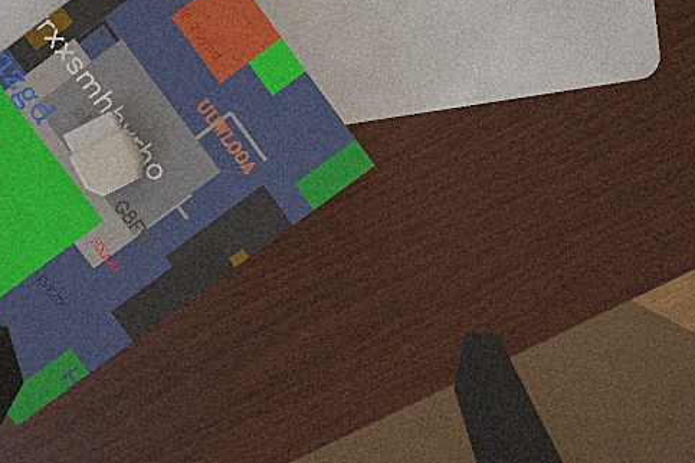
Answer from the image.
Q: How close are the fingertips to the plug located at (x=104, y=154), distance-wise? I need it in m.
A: 0.140 meters
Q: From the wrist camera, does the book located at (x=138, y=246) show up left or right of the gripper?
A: left
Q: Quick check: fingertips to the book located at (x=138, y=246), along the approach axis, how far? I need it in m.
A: 0.114 meters
